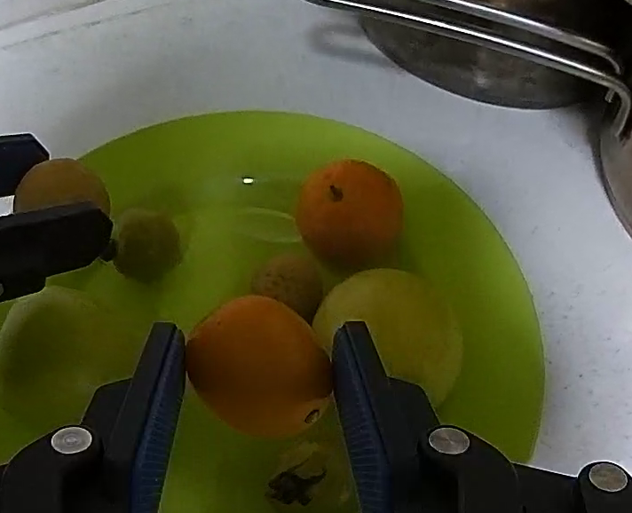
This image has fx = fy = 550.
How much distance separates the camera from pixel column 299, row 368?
Roughly 11.7 centimetres.
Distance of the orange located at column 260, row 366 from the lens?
Roughly 11.6 centimetres.
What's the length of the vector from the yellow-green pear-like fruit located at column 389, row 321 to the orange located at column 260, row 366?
Roughly 5.4 centimetres.
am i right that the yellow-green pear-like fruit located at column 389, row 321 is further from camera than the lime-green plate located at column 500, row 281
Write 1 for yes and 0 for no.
0
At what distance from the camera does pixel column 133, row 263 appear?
Roughly 19.7 centimetres.
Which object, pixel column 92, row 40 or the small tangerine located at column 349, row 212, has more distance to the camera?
Pixel column 92, row 40.
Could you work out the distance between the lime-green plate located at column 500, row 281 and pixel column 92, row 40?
Roughly 27.9 centimetres.
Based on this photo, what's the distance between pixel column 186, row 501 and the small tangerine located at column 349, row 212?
Roughly 11.3 centimetres.
